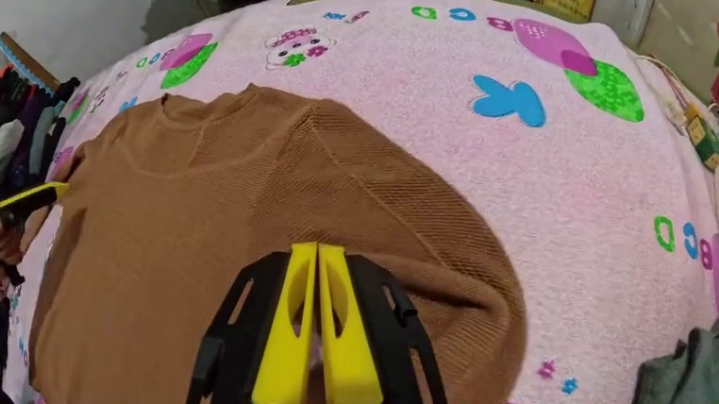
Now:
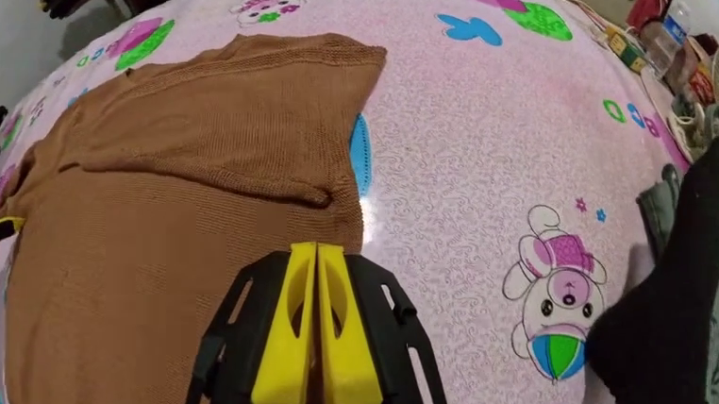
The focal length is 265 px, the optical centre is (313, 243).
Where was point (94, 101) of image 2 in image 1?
[136, 119]
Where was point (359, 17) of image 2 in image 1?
[379, 73]
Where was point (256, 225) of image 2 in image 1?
[206, 299]
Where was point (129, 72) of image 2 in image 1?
[166, 98]
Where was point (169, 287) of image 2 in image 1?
[144, 321]
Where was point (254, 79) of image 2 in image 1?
[247, 145]
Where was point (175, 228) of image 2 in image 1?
[157, 277]
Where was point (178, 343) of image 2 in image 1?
[142, 363]
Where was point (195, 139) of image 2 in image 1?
[188, 198]
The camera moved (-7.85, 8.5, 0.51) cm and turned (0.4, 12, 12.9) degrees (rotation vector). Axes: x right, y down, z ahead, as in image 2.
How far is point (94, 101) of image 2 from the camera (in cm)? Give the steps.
Same point in image 1: (136, 119)
Lens distortion: too large to triangulate
Depth by eye ≈ 27.8 cm
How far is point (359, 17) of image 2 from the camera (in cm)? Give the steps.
Same point in image 1: (379, 73)
Lens distortion: too large to triangulate
Depth by eye ≈ 24.9 cm
